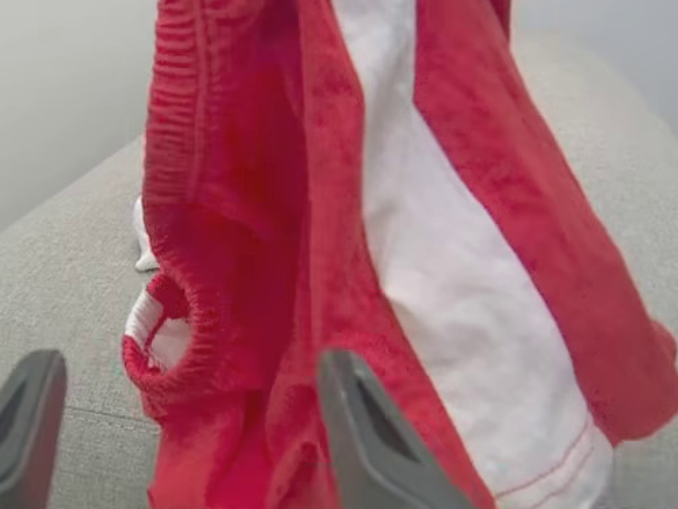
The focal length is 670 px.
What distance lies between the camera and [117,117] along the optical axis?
118.8 cm

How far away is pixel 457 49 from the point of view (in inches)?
7.06

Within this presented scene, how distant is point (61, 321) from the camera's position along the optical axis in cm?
34.6

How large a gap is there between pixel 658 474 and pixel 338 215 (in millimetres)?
203

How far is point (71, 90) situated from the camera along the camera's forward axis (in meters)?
1.02

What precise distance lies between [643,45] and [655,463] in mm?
1220

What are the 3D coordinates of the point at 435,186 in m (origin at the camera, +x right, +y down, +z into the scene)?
(0.024, -0.017, 0.175)

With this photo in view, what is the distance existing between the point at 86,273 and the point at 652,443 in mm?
302

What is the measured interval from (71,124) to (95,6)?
20.8 cm

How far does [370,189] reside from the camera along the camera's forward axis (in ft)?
0.53

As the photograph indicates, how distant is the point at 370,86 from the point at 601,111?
620 millimetres

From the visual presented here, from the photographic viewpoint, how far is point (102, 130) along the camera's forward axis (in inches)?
44.90

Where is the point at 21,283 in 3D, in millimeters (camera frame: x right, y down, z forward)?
(-194, 16, 380)

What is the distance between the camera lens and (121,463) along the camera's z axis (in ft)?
0.97

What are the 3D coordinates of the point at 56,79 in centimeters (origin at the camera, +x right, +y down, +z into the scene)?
(-42.8, -27.2, 97.8)

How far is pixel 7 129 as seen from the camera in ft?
2.83

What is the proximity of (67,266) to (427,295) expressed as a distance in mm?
298

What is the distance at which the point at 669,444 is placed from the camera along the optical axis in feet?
0.95
